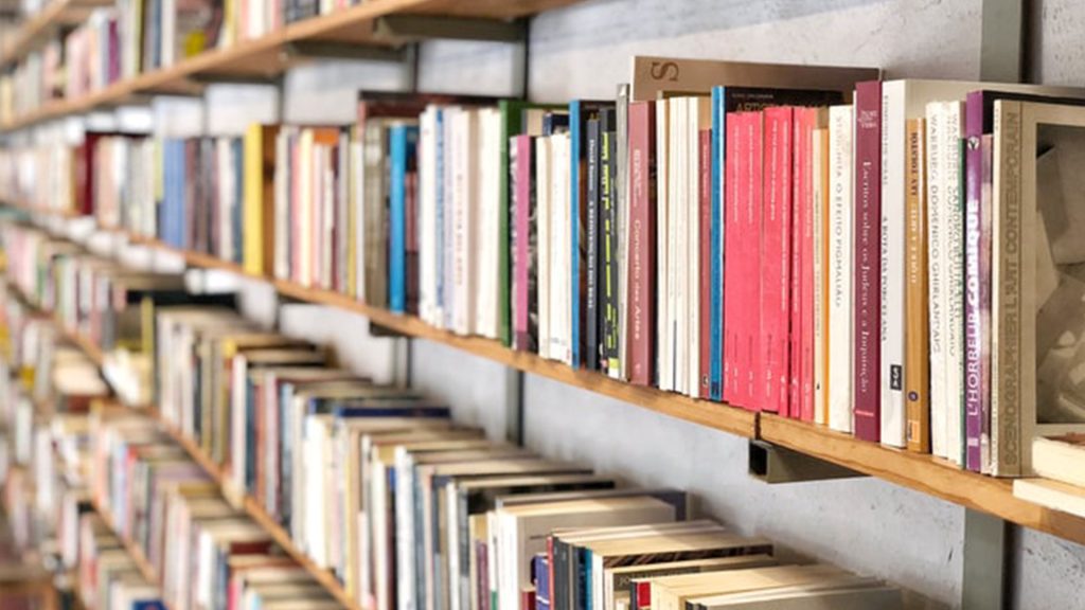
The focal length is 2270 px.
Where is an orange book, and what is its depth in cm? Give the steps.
Position in the image: (917, 294)
Opposite edges: (913, 119), (917, 450)
Size in pixels = sqrt((917 - 913)^2 + (450 - 119)^2) = 331 px
Real size: about 21.2 cm
Distance = focal length * real size / size in pixels = 2270 * 21.2 / 331 = 145.4 cm
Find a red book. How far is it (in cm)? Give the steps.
Position in the image: (866, 263)
Opposite edges: (866, 438), (872, 81)
Size in pixels = sqrt((872 - 866)^2 + (438 - 81)^2) = 357 px
Real size: about 23.5 cm
Distance = focal length * real size / size in pixels = 2270 * 23.5 / 357 = 149.4 cm
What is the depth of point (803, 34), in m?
1.929
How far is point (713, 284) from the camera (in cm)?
165.8
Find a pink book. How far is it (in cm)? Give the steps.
Position in the image: (775, 261)
Opposite edges: (772, 410), (779, 106)
Size in pixels = sqrt((779 - 772)^2 + (410 - 106)^2) = 304 px
Real size: about 21.2 cm
Distance = focal length * real size / size in pixels = 2270 * 21.2 / 304 = 158.3 cm
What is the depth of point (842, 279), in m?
1.523
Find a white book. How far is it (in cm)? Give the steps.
Position in the image: (893, 266)
Opposite edges: (893, 81), (893, 445)
Size in pixels = 445 - 81 = 364 px
Real size: about 23.6 cm
Distance = focal length * real size / size in pixels = 2270 * 23.6 / 364 = 147.2 cm
